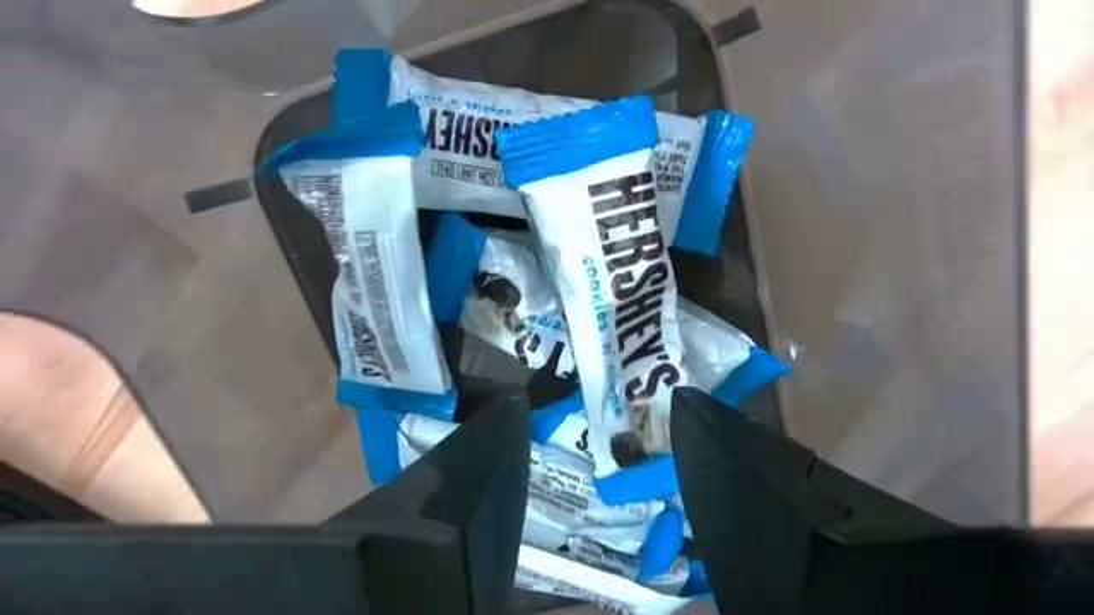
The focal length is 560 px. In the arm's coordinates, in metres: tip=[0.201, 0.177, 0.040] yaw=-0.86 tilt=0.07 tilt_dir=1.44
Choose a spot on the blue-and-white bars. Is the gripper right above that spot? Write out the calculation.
Blue-and-white bars: pixel (602, 272)
Going straight down, the gripper lands at: (600, 382)
Gap right in the picture ≈ 0.000 m
Gap up in the picture ≈ 0.025 m
Picture right, in the arm's axes = (cos(yaw), sin(yaw)) = (cos(-0.86), sin(-0.86)) = (0.652, -0.758)
Picture up, in the arm's axes = (-sin(yaw), cos(yaw)) = (0.758, 0.652)
Move = gap right × picture right + gap up × picture up = 0.000 × (0.652, -0.758) + 0.025 × (0.758, 0.652) = (0.019, 0.016) m
New position = tip + move = (0.201, 0.177) + (0.019, 0.016) = (0.220, 0.193) m
Distance to move = √(0.019² + 0.016²) = 0.025 m
Lined up (within 0.02 m)? 0.025 ≥ 0.02, so no
